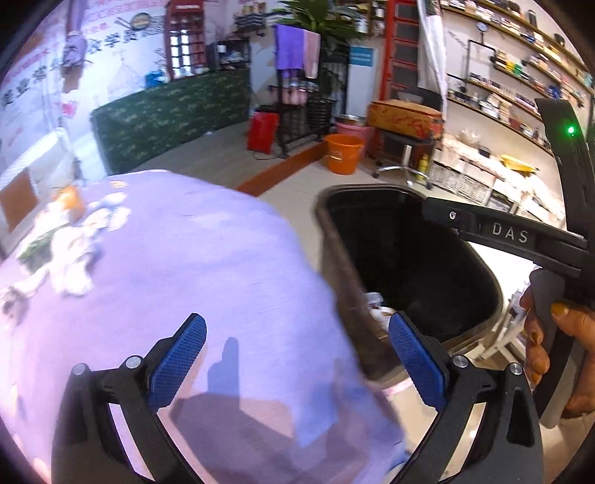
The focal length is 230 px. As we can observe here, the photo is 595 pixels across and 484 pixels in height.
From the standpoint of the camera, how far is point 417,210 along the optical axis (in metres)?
0.354

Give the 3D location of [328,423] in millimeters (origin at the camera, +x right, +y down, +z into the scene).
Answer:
(19, 110, 115)

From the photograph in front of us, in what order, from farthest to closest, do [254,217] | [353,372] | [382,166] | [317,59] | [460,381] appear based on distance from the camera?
1. [382,166]
2. [317,59]
3. [254,217]
4. [353,372]
5. [460,381]

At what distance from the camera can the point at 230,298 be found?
0.164 metres

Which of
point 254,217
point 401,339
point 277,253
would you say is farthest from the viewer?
point 254,217

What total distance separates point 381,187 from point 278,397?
0.360 metres

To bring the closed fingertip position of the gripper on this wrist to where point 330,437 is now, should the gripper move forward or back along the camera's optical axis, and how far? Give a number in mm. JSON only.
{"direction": "back", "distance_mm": 23}

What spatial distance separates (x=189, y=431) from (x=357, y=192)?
385mm

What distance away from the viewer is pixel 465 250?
0.258 metres

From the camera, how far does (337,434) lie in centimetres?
11.1

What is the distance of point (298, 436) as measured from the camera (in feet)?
0.341

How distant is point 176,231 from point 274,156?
156.0 cm

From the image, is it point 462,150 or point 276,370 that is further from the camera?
point 462,150

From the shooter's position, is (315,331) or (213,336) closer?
(213,336)

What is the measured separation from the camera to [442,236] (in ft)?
0.991

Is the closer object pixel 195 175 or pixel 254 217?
pixel 254 217

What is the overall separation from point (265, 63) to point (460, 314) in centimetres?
303.5

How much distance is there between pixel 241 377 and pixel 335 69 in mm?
2471

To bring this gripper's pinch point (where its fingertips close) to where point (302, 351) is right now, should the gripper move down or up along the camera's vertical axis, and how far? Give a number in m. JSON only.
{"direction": "down", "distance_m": 0.036}

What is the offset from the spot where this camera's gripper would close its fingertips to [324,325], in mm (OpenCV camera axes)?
(21, 25, 43)

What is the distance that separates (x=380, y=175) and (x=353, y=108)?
87.5 cm

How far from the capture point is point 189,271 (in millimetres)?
181

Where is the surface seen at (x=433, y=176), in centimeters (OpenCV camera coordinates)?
(111.7, -61.1, 158.7)

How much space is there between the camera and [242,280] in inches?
6.94

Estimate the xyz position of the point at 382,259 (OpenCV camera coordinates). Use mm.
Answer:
(175, 19, 456)

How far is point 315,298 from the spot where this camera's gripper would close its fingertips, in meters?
0.060

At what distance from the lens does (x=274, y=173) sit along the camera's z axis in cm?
150.5
